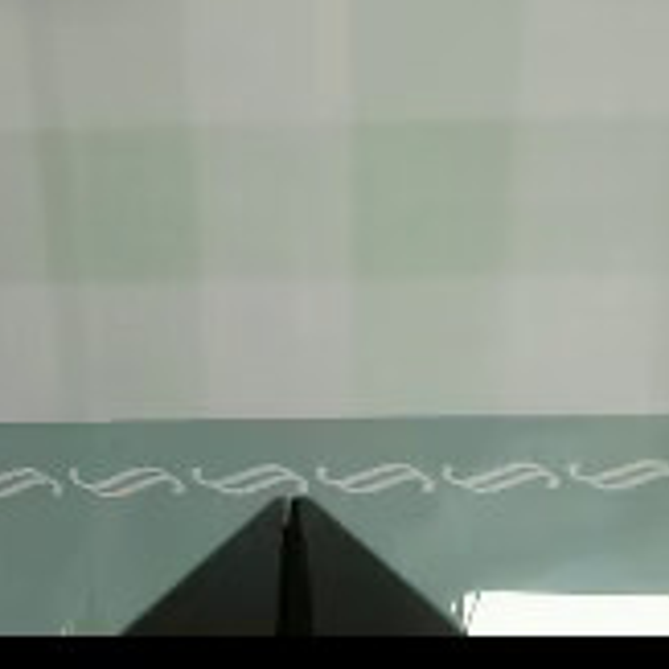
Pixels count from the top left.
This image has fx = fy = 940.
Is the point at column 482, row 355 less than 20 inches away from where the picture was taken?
Yes
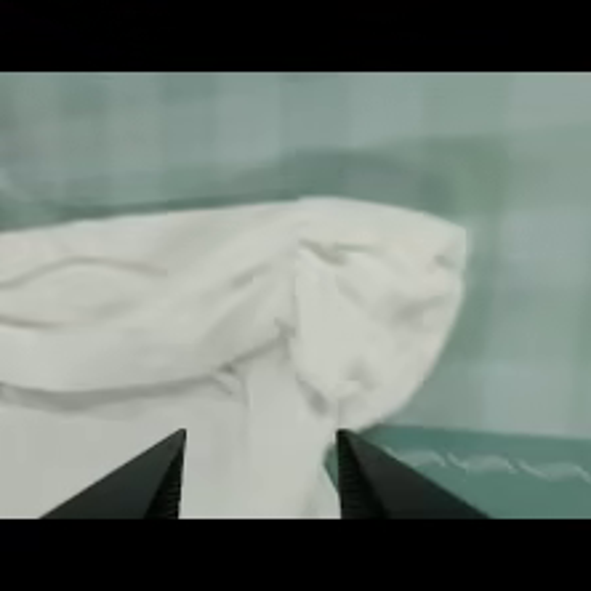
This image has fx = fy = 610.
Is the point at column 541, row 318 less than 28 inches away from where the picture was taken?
Yes
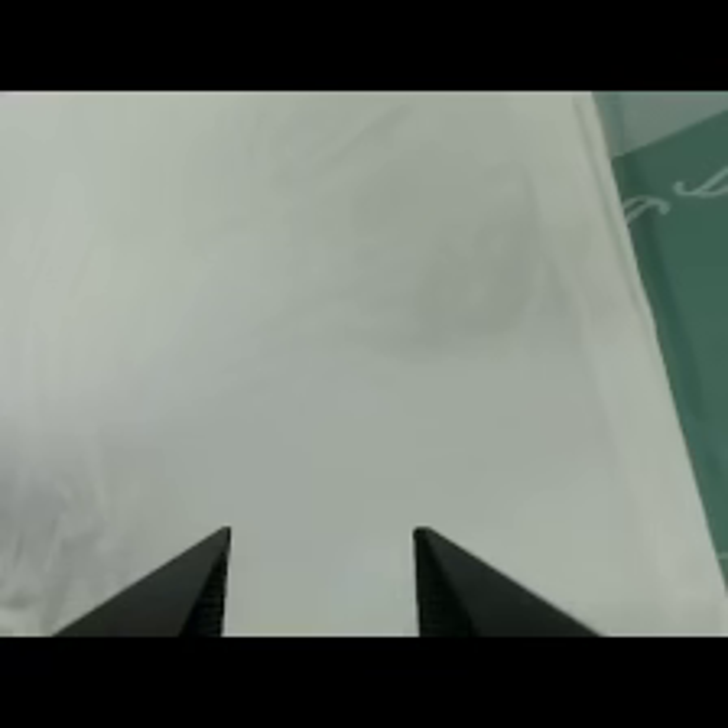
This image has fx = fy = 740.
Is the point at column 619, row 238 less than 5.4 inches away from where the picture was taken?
No
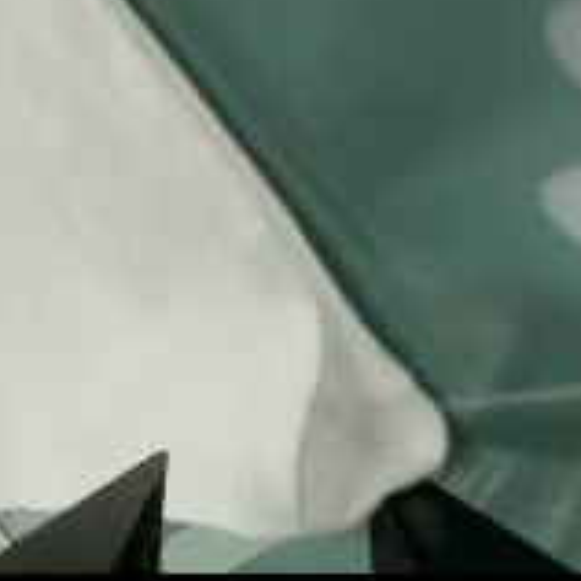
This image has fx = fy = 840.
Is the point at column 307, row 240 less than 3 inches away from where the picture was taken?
No
